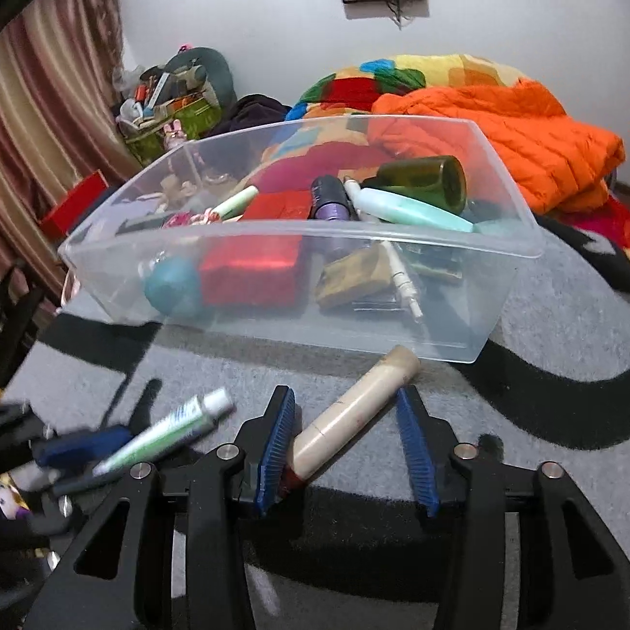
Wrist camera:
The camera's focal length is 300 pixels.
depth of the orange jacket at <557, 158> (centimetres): 29.1
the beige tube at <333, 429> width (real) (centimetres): 1.5
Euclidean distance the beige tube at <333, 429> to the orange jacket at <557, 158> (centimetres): 44.5
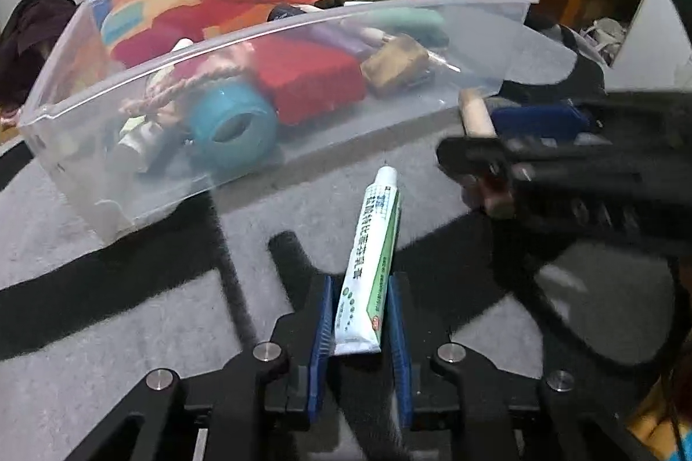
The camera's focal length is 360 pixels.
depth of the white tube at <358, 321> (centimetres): 10.8
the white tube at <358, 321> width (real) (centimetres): 1.5
